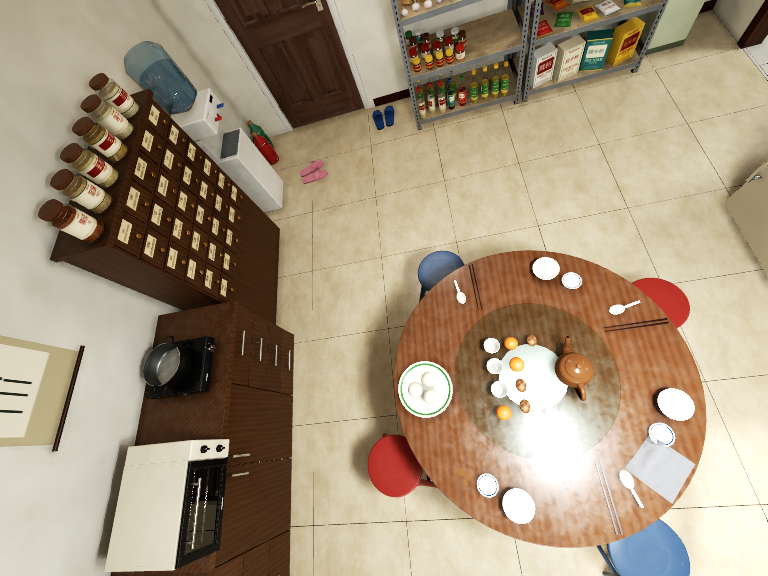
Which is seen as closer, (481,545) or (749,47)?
(481,545)

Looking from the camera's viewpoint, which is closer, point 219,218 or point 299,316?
point 219,218

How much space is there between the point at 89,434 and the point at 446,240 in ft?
7.85

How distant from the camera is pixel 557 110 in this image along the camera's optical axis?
2.91 m

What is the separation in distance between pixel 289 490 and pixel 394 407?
0.84 meters

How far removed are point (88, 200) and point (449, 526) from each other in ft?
8.14

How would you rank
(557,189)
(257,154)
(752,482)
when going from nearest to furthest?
(752,482) < (557,189) < (257,154)

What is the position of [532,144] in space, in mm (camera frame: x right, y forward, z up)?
(1213, 2849, 1172)

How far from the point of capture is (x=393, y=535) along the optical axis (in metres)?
2.07

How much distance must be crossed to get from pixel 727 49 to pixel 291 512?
15.407 feet

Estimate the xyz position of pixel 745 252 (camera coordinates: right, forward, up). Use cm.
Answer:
(224.8, 216.9, 22.1)

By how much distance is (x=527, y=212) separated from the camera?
8.645ft

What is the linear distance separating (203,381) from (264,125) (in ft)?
9.16

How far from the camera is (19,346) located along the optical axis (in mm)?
1410

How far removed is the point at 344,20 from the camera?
2743 millimetres

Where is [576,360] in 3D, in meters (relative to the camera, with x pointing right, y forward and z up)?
(0.754, 1.367, -0.284)

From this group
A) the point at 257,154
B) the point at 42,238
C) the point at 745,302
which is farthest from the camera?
the point at 257,154

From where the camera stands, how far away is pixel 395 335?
2.53 metres

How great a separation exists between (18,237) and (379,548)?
7.860 ft

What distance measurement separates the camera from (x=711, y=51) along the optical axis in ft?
9.05

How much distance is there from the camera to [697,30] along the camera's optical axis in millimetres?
2864

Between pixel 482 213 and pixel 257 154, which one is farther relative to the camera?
pixel 257 154

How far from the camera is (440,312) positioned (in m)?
1.73
